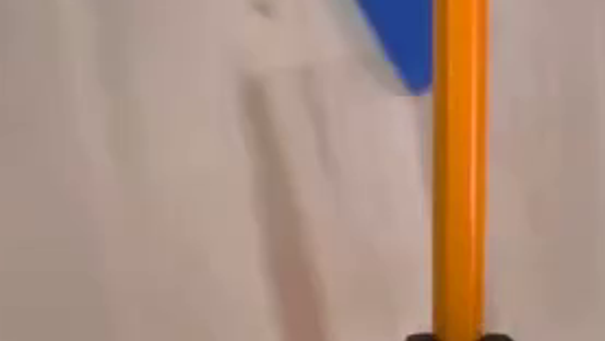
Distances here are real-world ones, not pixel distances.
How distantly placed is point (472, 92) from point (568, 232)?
2.68 inches

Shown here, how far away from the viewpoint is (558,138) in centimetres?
14.6

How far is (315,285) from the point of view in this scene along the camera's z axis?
16.1 centimetres

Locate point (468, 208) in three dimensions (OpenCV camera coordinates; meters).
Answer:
(0.022, 0.005, 0.092)

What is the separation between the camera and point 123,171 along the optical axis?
0.176 m

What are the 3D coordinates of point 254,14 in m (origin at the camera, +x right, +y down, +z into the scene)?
(-0.010, -0.035, 0.167)

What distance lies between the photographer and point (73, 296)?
0.588ft

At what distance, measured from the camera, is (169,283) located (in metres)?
0.172

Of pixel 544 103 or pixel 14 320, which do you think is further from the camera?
pixel 14 320

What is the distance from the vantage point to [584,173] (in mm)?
144

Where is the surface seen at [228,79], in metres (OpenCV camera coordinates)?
(-0.016, -0.020, 0.168)

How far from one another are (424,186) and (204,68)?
58 millimetres

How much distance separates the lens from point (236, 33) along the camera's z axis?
0.551 feet

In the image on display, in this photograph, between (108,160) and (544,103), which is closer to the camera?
(544,103)

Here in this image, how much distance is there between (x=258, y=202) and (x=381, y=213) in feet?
0.094

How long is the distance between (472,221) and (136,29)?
11.0 centimetres

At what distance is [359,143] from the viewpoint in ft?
0.521

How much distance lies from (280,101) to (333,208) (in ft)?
0.088

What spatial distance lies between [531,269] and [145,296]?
0.299ft

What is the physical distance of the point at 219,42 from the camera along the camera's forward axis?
0.169m
